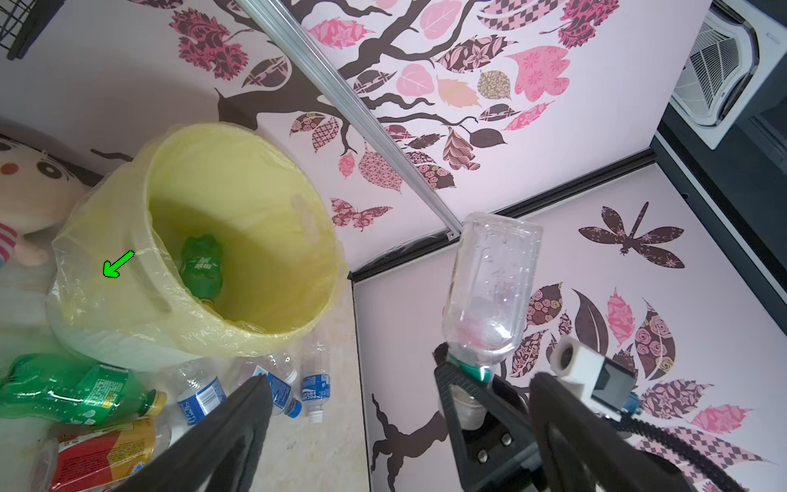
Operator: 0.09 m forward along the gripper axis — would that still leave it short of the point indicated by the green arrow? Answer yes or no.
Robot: yes
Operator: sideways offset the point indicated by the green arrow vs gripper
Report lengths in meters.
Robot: 0.238 m left
